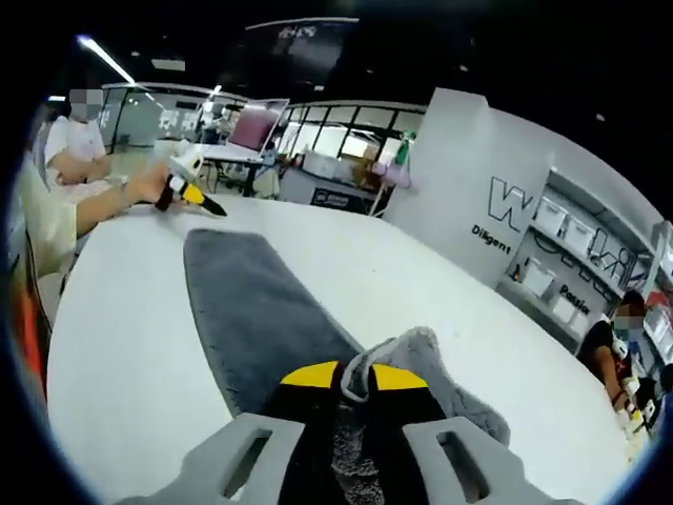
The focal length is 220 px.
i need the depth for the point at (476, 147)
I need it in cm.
209
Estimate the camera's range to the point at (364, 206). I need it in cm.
271
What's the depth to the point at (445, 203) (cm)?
246
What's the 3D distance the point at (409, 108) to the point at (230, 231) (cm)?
396
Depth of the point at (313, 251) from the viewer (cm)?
48
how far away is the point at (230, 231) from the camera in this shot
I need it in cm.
40
